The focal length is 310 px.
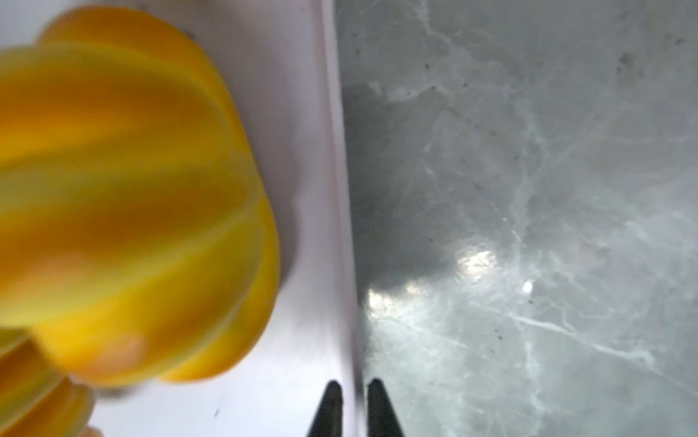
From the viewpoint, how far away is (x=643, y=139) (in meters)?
0.10

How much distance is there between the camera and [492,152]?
0.11 m

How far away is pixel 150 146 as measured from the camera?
67 mm

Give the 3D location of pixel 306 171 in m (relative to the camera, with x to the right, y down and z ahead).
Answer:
(-0.015, -0.016, 0.109)

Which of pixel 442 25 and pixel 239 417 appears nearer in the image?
pixel 442 25

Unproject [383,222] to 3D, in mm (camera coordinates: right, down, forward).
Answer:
(13, 1, 115)

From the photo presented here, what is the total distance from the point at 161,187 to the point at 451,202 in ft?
0.29

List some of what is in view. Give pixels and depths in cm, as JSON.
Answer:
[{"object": "ridged round roll", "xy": [95, 209], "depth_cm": 5.8}]

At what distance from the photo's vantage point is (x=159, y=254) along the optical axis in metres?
0.07

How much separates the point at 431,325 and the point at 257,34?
0.12m

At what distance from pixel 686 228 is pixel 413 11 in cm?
11.9

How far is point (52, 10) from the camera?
0.330 feet

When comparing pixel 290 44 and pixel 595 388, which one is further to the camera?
pixel 595 388

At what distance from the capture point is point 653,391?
0.412 ft

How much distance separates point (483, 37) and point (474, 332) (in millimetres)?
101

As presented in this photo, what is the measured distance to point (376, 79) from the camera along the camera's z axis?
0.338 ft

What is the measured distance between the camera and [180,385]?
128mm
